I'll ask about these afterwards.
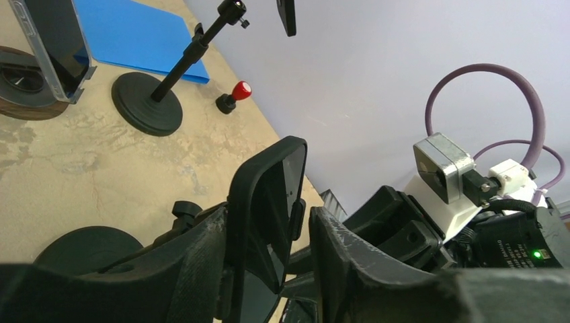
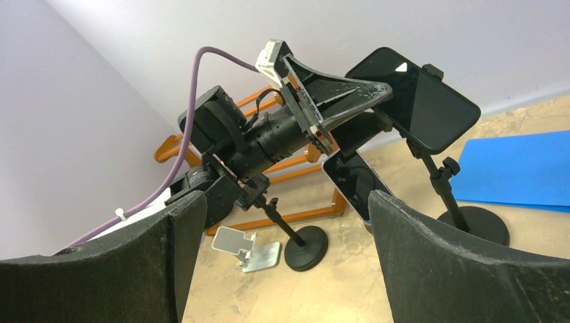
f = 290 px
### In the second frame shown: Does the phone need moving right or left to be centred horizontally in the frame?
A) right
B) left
B)

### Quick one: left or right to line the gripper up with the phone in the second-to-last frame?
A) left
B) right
A)

